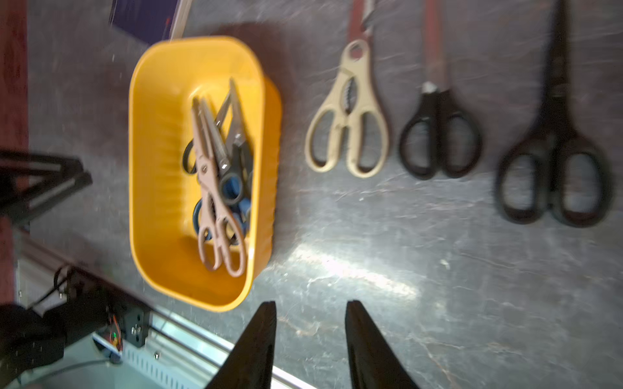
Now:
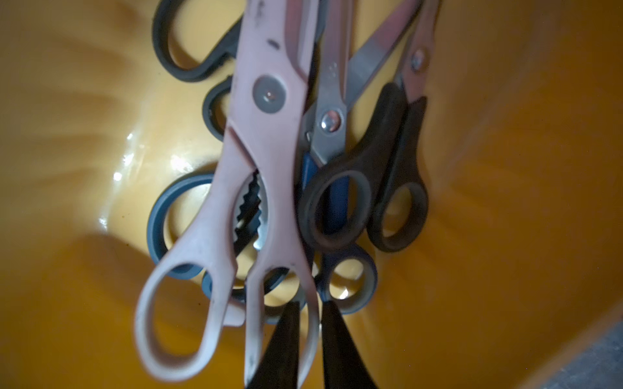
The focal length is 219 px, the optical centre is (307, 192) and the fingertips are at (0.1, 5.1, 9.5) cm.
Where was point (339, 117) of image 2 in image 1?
[226, 160]
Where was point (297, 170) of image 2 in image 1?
[221, 182]
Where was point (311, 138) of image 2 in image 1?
[221, 170]
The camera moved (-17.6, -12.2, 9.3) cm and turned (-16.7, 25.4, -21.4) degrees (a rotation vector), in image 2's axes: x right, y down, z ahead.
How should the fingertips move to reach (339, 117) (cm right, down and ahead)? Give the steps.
Same point in image 1: (226, 160)
Lens distortion: small
With the camera's turn undone = (226, 160) rotated by (16.7, -25.4, 21.4) degrees = (106, -2)
Disparity in x = 106 - 339 = -233 px
Pixels from centre = 106 - 307 = -201 px
Depth = (focal length * move right - pixels from centre * move ahead) / disparity = (219 * (-17.6) - (-201) * 9.3) / (-233) = (-3854.4 - (-1869.3)) / (-233) = -1985.1 / (-233) = 8.5 cm
Right of the camera ~ 1.2 cm
Down from the camera ~ -2.7 cm
Offset = (right, down, depth) - fingertips = (1.2, -2.7, 8.5) - (0.1, 5.1, 9.5) = (1.1, -7.8, -1.0) cm
Between the fingers? no
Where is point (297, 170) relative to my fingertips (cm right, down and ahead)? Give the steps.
Same point in image 1: (221, 182)
Lens distortion: small
With the camera's turn undone = (221, 182) rotated by (16.7, -25.4, 21.4) degrees = (89, 28)
Disparity in x = 89 - 297 = -208 px
Pixels from centre = 89 - 307 = -218 px
Depth = (focal length * move right - pixels from centre * move ahead) / disparity = (219 * (-17.6) - (-218) * 9.3) / (-208) = (-3854.4 - (-2027.4)) / (-208) = -1827 / (-208) = 8.8 cm
Right of the camera = (x - centre x) * depth / focal length = (297 - 307) * 8.8 / 219 = -0.4 cm
Down from the camera = (y - centre y) * depth / focal length = (170 - 192) * 8.8 / 219 = -0.9 cm
Offset = (right, down, depth) - fingertips = (-0.4, -0.9, 8.8) - (0.1, 5.1, 9.5) = (-0.5, -6.0, -0.7) cm
Between the fingers? no
